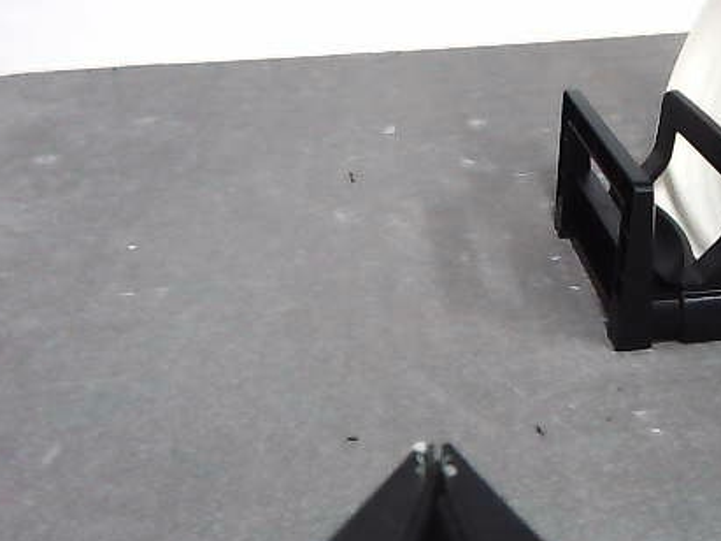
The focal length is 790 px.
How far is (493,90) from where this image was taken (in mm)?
641

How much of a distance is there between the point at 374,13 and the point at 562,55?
176 mm

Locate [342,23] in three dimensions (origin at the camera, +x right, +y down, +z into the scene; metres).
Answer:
(-0.015, -0.227, 0.753)

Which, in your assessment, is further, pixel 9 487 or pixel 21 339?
pixel 21 339

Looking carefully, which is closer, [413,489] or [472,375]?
[413,489]

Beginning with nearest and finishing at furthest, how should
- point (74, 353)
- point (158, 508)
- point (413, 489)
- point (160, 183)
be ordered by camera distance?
point (413, 489)
point (158, 508)
point (74, 353)
point (160, 183)

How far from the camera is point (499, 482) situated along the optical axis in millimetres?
279

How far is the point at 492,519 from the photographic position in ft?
0.32

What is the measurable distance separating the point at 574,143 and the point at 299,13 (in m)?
0.41

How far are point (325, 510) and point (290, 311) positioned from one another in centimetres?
13.0

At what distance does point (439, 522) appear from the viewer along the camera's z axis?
4.12 inches

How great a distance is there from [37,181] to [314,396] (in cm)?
30.5

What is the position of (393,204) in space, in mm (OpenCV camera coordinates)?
(20, -39, 479)

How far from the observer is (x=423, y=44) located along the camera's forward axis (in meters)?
0.76

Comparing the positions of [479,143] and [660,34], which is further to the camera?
[660,34]

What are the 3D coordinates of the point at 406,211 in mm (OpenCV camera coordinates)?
(27, -35, 471)

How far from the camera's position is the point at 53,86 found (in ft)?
2.37

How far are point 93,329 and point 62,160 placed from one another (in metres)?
0.23

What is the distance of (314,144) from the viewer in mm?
570

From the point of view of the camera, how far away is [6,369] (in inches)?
14.39

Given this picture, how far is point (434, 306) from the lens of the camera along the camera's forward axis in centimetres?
38.1

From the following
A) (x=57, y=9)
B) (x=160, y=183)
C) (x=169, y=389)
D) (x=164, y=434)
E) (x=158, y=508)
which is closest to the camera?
(x=158, y=508)

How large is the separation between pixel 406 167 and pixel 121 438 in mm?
275
